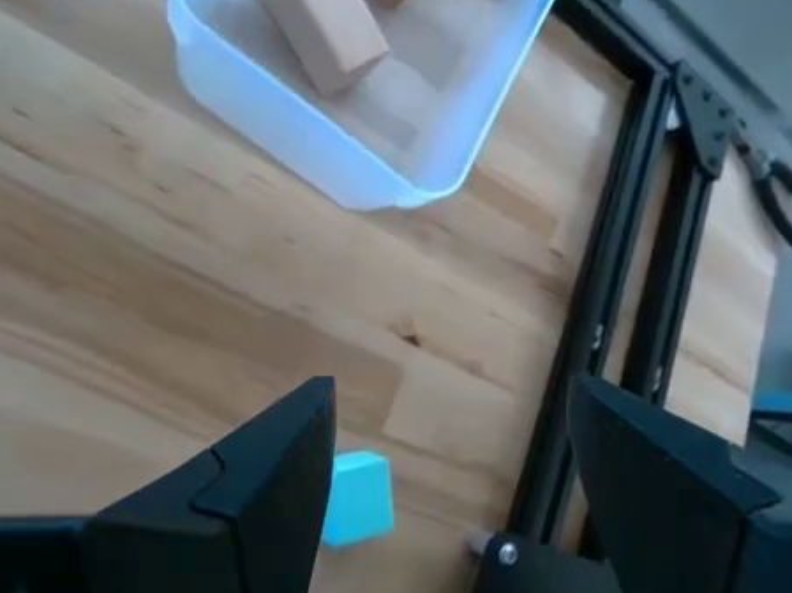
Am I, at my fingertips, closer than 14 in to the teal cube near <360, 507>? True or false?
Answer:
True.
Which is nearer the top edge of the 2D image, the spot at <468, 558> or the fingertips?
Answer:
The fingertips.
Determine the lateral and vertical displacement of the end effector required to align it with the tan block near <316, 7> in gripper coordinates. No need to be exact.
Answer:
Left by 5 cm, then up by 9 cm.
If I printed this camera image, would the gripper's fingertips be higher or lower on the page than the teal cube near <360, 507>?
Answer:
Higher.
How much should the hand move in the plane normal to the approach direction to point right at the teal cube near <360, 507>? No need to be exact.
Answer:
Left by 3 cm, then down by 11 cm.
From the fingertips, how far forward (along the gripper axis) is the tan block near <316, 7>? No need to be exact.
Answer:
Approximately 18 cm.
